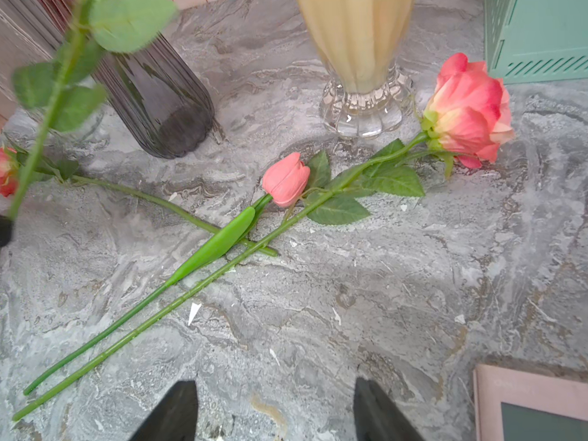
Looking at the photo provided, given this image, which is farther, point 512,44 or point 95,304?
point 95,304

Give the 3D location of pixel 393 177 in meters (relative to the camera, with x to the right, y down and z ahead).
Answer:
(0.071, -0.029, 0.222)

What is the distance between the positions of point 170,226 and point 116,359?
129mm

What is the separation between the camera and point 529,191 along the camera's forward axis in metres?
0.235

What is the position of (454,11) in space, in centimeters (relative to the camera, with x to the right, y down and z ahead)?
(17.6, -21.5, 34.6)

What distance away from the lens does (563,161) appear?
0.784 ft

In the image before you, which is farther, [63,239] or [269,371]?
[63,239]

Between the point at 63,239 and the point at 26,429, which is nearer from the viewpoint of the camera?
the point at 26,429

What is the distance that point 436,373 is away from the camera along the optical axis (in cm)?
19.9

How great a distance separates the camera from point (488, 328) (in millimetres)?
203

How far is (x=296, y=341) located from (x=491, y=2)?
0.340m

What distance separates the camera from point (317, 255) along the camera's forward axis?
260mm

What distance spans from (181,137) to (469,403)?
0.345 metres

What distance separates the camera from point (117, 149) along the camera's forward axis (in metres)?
0.418

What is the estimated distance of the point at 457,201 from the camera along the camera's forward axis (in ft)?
0.811

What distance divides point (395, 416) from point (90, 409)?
0.949 feet

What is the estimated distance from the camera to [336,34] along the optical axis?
224 mm
